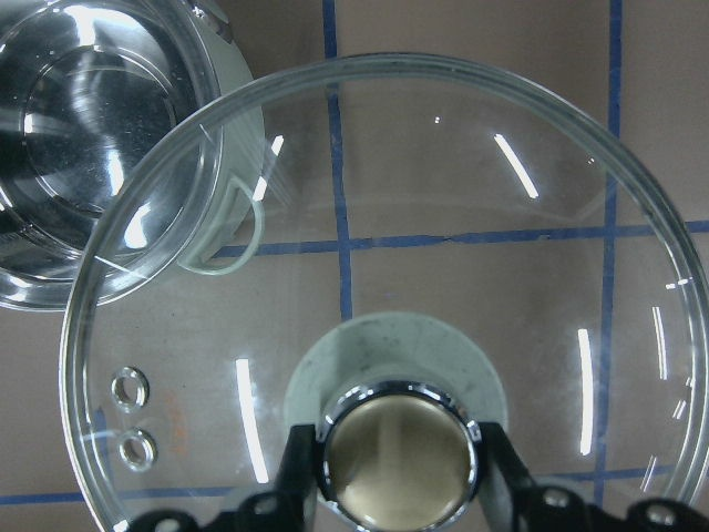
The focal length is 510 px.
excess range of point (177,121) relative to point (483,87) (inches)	8.0
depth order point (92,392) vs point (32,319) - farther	point (32,319)
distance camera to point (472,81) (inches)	7.7
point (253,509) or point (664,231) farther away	point (664,231)
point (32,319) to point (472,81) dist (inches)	18.4
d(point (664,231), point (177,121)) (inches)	13.6
